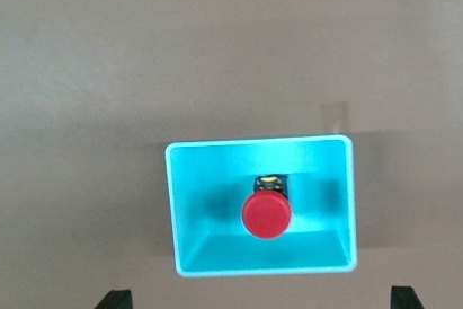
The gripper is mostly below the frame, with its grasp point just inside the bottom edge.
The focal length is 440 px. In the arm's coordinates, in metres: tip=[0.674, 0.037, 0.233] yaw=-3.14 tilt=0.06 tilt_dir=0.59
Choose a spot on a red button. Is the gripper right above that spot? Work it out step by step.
Red button: at (267, 210)
Going straight down, the gripper lands at: (294, 168)
Offset right in the picture ≈ -0.017 m
Offset up in the picture ≈ -0.016 m
Picture right, in the arm's axes = (cos(yaw), sin(yaw)) = (cos(-3.14), sin(-3.14)) = (-1.000, -0.002)
Picture up, in the arm's axes = (-sin(yaw), cos(yaw)) = (0.002, -1.000)
Move = offset right * picture right + offset up * picture up = -0.017 * (-1.000, -0.002) + (-0.016) * (0.002, -1.000) = (0.017, 0.016) m
Target = tip + move = (0.674, 0.037) + (0.017, 0.016) = (0.691, 0.053) m
Length of the move = sqrt(0.017^2 + 0.016^2) = 0.023 m
Lined up (within 0.02 m)? 0.023 >= 0.02, so no
